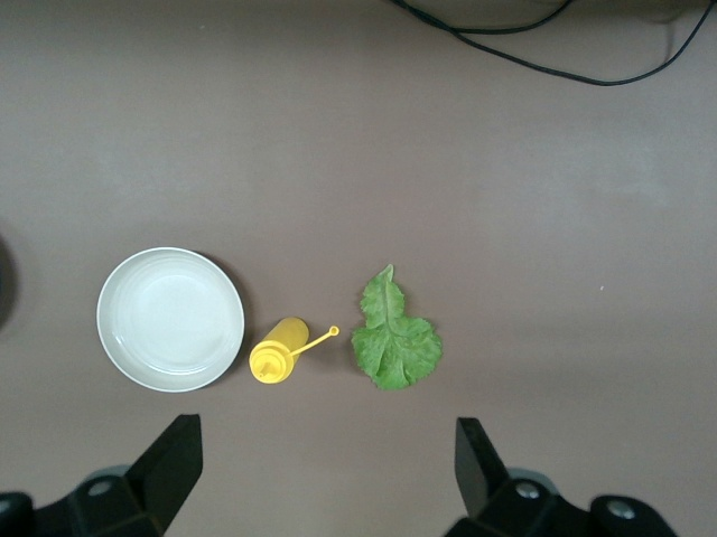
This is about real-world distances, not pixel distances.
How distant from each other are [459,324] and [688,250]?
332 mm

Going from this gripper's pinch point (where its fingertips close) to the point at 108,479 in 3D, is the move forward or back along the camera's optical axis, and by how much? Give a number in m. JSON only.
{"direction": "back", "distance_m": 0.052}

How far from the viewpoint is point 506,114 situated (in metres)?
0.576

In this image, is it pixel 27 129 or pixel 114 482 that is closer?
pixel 114 482

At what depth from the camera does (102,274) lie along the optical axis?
1.964 feet

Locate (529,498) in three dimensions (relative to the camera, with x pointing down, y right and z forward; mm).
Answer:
(53, 39, 101)

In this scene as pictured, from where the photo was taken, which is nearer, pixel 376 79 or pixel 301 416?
pixel 376 79

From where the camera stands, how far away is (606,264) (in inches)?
23.46

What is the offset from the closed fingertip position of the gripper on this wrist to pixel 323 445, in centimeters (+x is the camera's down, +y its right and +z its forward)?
(19.3, -4.4, 45.9)

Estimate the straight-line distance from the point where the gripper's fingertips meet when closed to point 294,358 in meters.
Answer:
0.317

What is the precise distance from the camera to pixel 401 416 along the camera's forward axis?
61.8 cm

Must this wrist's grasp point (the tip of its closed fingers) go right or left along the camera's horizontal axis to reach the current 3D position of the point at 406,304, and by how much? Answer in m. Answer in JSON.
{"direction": "right", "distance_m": 0.073}

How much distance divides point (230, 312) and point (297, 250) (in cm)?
12.6

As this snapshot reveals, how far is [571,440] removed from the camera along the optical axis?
2.036ft

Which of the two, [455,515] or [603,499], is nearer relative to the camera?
[603,499]

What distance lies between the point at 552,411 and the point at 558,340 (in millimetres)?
103

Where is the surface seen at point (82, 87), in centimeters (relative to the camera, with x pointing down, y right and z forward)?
(-24.4, -37.3, 57.4)

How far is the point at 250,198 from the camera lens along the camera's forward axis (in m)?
0.588

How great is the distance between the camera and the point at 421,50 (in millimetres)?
568

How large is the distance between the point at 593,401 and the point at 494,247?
0.265 m

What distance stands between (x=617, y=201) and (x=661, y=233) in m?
0.076

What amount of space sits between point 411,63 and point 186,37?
299 mm

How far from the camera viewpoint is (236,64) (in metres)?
0.570

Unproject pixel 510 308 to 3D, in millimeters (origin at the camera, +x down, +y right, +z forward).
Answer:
(53, 207, 602)

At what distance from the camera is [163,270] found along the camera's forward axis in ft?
1.932
